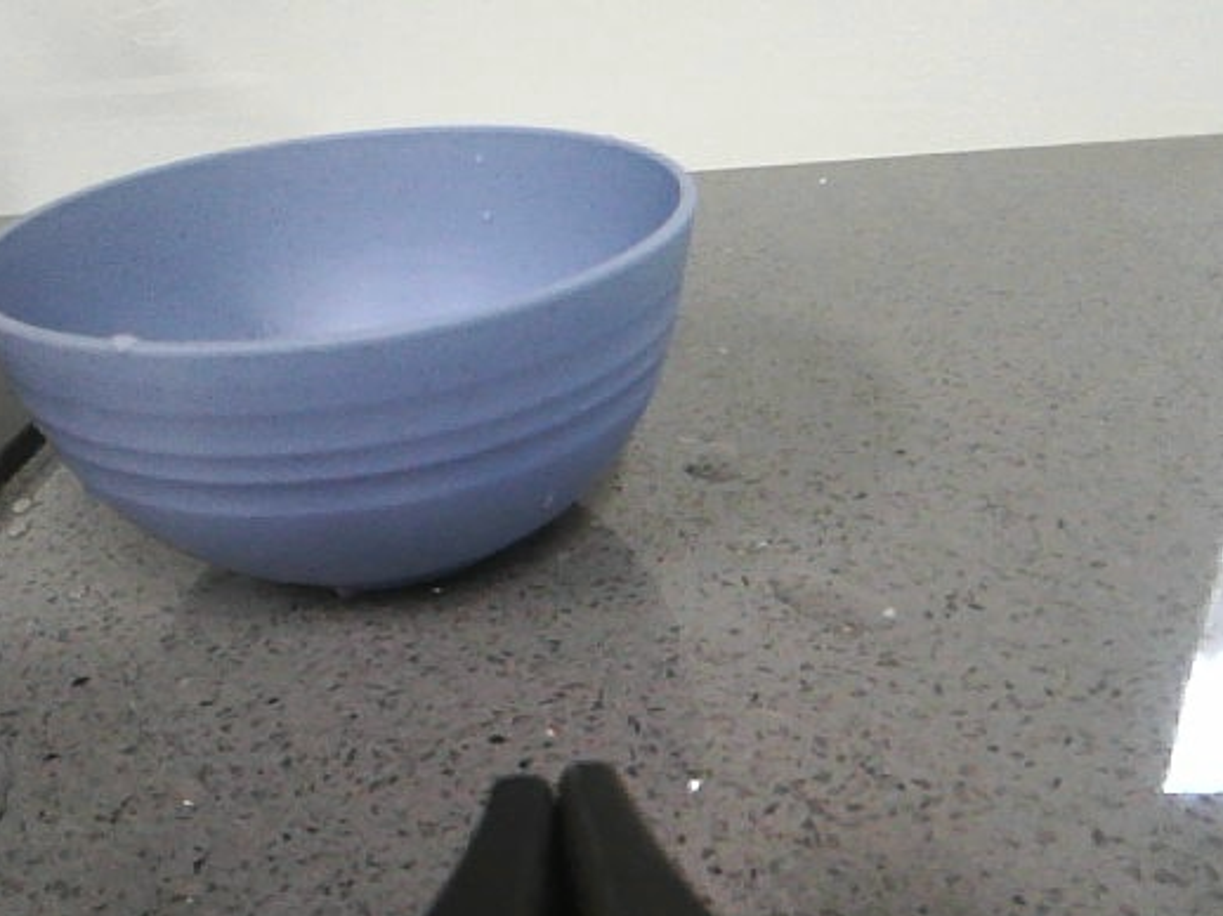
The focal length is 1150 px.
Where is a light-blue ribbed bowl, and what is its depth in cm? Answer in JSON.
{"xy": [343, 355], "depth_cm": 17.8}
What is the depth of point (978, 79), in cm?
51.8
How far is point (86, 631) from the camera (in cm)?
24.8
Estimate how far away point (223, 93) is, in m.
0.526
